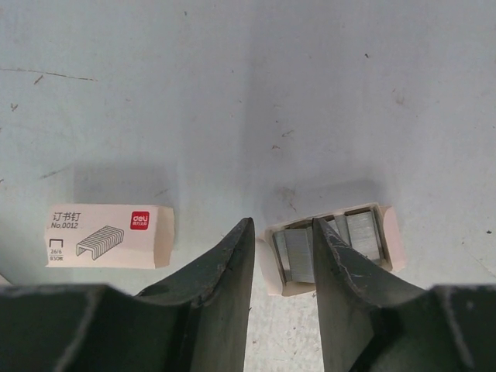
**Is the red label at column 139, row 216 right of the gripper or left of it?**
Left

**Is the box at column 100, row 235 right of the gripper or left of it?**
Left

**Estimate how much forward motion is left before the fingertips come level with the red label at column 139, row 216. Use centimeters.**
0.5 centimeters

